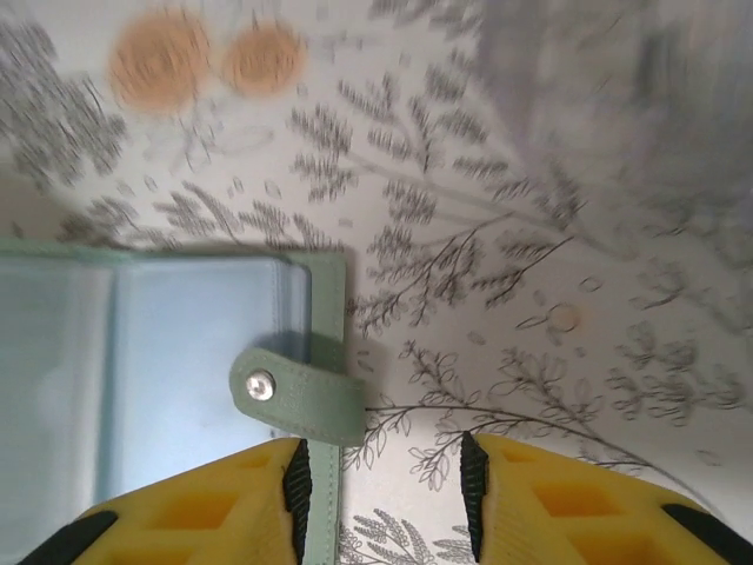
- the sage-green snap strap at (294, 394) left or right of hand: Left.
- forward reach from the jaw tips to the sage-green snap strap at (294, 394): 4.4 cm.
